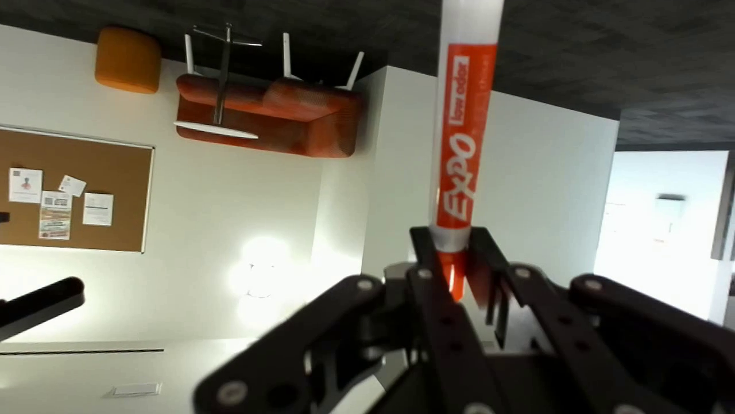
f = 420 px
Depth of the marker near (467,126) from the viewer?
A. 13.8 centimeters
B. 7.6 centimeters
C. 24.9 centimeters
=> A.
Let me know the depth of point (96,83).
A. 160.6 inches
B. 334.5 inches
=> A.
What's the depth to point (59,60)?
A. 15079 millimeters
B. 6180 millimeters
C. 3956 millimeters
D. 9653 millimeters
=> C.
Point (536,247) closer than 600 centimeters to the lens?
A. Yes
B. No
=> A.
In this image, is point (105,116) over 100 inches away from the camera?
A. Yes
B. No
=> A.
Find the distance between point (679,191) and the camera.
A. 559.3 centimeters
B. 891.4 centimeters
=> A.
